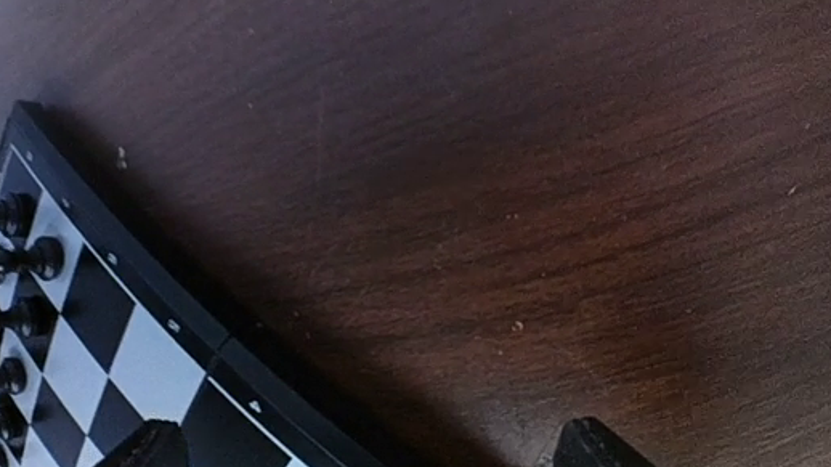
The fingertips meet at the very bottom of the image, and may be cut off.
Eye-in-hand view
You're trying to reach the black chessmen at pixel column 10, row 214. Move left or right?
left
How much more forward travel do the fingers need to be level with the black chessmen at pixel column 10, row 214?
roughly 3.6 inches
